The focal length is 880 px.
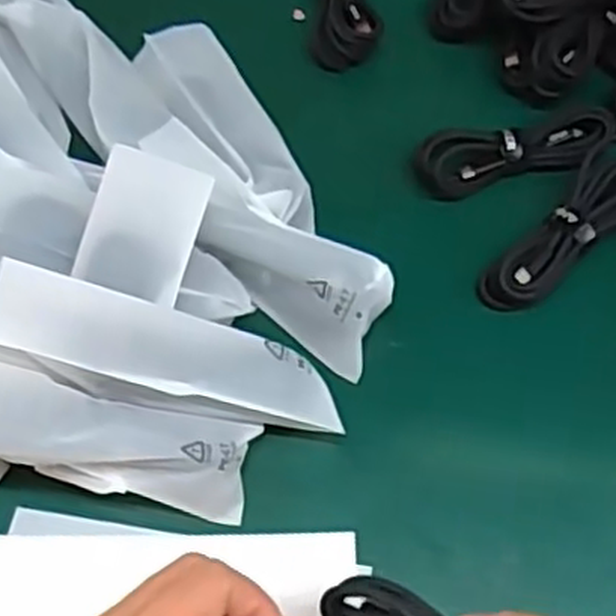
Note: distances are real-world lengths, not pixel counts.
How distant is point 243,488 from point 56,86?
0.253 meters

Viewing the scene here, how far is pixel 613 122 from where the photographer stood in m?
0.485

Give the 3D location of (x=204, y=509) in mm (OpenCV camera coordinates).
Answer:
(-45, 88, 382)

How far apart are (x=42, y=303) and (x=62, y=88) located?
187 millimetres

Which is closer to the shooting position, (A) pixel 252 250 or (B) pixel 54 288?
(B) pixel 54 288

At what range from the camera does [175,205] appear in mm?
395

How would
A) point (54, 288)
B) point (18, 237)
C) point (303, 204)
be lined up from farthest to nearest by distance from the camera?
point (303, 204), point (18, 237), point (54, 288)

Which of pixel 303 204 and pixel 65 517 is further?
pixel 303 204

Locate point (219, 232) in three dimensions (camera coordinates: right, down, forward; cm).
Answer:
(-4.2, -3.6, 42.8)

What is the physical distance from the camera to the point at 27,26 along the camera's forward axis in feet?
1.663

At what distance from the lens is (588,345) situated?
0.436 meters

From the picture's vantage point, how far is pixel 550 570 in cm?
38.6

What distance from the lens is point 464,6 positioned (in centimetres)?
52.3

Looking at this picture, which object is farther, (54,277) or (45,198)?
(45,198)

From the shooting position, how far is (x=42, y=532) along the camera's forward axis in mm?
395

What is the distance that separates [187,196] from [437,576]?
0.656 feet

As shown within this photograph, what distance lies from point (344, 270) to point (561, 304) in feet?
0.383

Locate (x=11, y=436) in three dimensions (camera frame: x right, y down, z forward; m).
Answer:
(-0.117, 0.051, 0.351)

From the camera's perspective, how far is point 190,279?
41.6 centimetres

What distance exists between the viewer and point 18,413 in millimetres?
352

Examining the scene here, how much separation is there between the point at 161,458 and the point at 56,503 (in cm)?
6.6

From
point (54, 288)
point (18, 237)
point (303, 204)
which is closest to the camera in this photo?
point (54, 288)

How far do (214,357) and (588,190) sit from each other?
0.707ft
